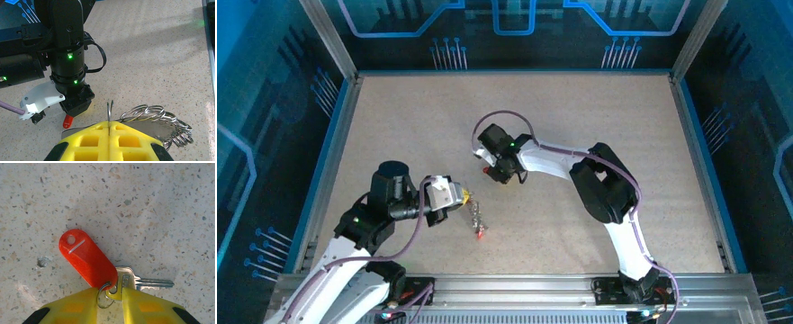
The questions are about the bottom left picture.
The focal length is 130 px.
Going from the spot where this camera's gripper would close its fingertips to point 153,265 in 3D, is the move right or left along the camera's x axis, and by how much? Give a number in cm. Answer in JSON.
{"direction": "right", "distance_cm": 3.3}

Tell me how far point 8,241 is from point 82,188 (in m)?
0.06

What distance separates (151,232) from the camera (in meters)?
0.10

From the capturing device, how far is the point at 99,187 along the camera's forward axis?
89 mm

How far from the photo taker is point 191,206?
100 millimetres

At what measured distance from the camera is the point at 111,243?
0.09m

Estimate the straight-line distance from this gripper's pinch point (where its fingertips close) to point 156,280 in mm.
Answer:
37

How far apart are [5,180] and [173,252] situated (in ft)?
0.41

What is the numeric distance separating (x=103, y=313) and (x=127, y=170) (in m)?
0.10

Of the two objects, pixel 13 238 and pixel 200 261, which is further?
pixel 200 261

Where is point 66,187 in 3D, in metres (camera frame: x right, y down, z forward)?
(-0.028, -0.038, 0.086)

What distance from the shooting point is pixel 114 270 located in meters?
0.09

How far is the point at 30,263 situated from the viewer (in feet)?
0.29

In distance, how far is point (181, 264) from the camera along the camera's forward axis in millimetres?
103

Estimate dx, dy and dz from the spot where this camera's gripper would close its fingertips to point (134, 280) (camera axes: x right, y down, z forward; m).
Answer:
(0.018, -0.008, 0.005)

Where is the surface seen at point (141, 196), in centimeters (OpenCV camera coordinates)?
(2.4, -3.5, 9.4)

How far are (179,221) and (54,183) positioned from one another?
9.4 centimetres

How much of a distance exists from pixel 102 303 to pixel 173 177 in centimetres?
10.7

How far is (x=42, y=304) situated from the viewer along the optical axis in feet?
0.30

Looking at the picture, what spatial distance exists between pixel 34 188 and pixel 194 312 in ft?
0.50

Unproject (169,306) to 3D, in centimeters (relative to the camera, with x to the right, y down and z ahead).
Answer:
(3.0, 3.0, 6.3)

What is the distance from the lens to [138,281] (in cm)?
9.9
